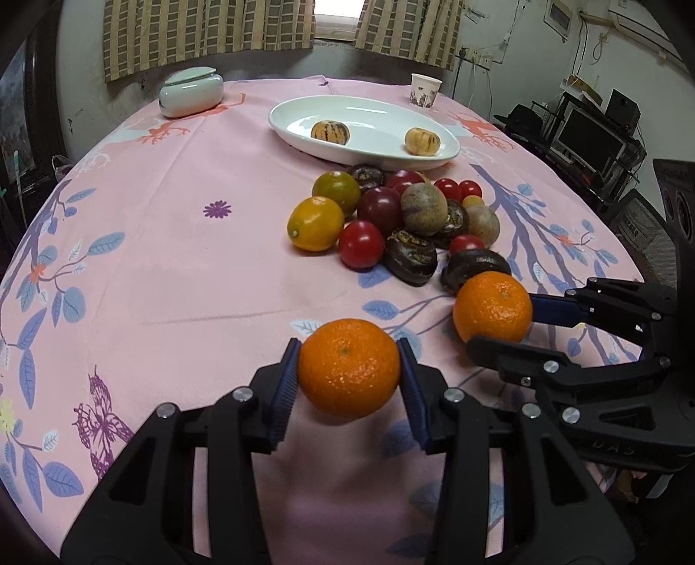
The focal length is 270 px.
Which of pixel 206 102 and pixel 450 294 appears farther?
pixel 206 102

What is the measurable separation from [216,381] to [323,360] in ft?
0.214

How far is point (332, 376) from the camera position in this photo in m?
0.095

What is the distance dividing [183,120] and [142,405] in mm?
463

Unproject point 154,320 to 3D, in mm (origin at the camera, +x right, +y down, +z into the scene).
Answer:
(-119, 28, 132)

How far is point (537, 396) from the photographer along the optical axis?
0.080 m

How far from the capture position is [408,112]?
38.1 cm

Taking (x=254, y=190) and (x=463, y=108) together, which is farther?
(x=463, y=108)

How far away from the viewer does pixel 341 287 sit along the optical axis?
17.1 cm

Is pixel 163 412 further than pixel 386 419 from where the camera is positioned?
No

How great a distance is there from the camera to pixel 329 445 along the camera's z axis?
109 millimetres

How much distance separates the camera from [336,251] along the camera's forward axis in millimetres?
191

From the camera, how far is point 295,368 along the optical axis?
10.4cm

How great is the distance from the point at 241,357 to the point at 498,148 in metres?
0.539

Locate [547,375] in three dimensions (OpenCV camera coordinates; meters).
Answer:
(0.079, 0.040, 0.078)

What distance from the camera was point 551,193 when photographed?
1.127 ft

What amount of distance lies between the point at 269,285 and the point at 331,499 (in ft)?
0.421

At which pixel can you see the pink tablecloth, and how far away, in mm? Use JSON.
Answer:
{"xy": [174, 270], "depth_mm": 159}
